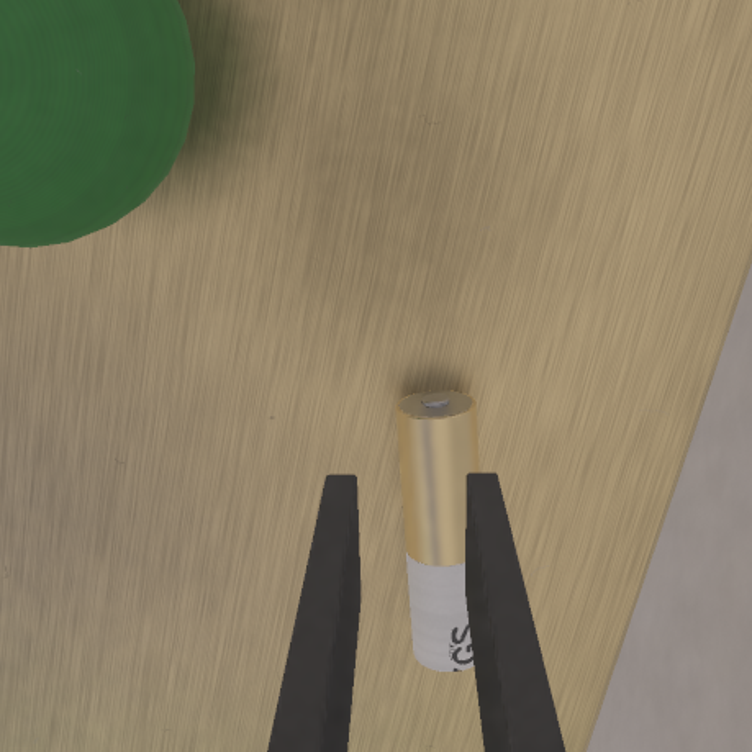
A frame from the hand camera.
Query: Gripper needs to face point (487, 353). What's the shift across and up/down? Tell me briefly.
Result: Translate 1.8 centimetres right and 0.7 centimetres up.
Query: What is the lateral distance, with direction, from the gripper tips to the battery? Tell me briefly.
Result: 0.6 centimetres right to line up with the battery.
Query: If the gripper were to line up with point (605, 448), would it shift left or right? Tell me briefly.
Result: Right, as far as I can tell.
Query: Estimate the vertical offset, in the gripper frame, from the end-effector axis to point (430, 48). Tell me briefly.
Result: Estimate: 7.3 centimetres up.
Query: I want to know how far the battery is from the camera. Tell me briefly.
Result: Around 19.5 centimetres.
